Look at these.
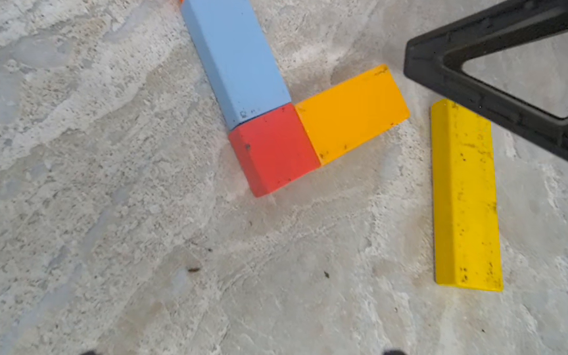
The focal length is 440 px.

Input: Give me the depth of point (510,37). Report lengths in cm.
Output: ~17.5 centimetres
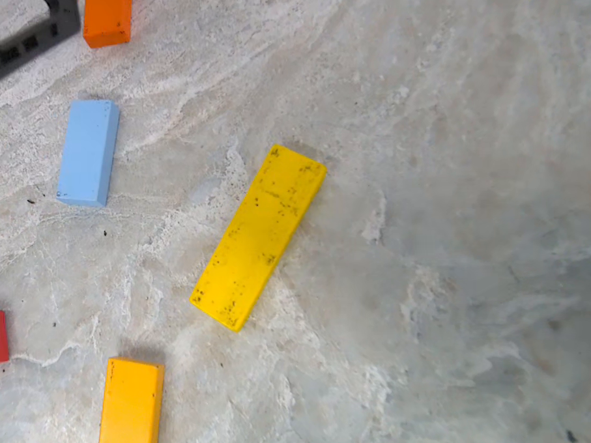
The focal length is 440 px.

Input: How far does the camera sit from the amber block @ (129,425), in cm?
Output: ~21.0 centimetres
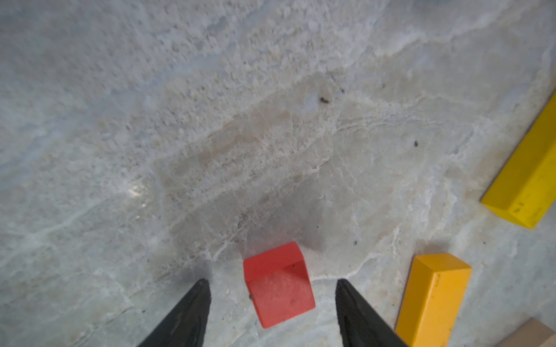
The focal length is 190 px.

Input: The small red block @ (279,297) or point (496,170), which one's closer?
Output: the small red block @ (279,297)
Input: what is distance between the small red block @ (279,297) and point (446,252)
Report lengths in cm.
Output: ~12.0 centimetres
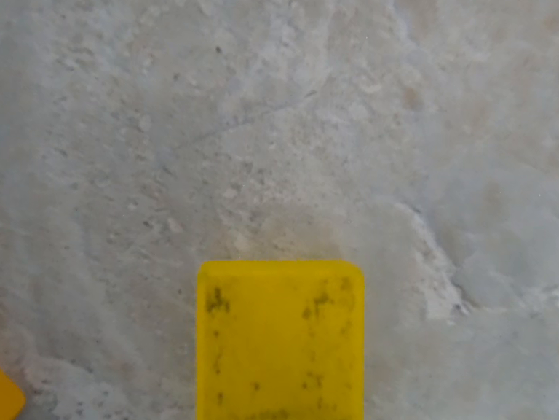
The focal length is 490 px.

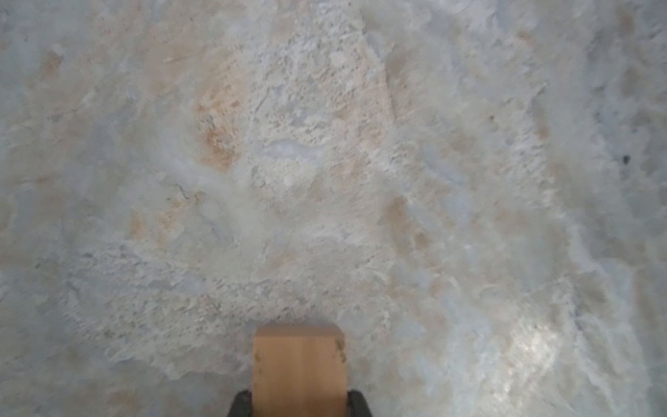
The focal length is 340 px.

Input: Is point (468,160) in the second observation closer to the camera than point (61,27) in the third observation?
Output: no
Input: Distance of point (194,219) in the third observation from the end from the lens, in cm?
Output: ~9.3 centimetres
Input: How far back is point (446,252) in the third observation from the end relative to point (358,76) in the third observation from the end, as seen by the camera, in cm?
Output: ~4.1 centimetres
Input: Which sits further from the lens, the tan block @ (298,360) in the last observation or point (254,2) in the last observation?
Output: point (254,2) in the last observation
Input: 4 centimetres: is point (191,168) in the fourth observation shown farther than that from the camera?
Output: yes
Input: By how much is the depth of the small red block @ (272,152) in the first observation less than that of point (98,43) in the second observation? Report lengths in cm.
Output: 7.4 centimetres
